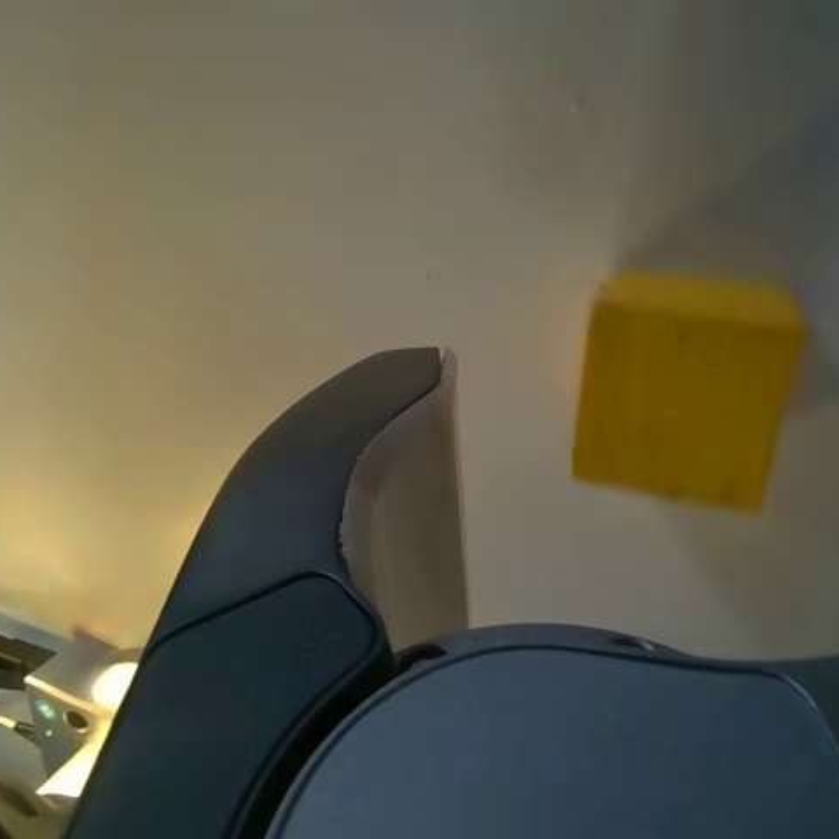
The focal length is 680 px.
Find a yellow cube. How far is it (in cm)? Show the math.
Position in the image: (689, 367)
Opposite edges: (583, 370), (783, 403)
Apparent size = √((783 − 583)² + (403 − 370)²) = 203 px
True size ≈ 3.8 cm
Depth = focal length × true size / apparent size = 680 × 3.8 / 203 = 12.7 cm
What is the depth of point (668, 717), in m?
0.055
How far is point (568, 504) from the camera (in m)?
0.198
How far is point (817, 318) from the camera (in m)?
0.157
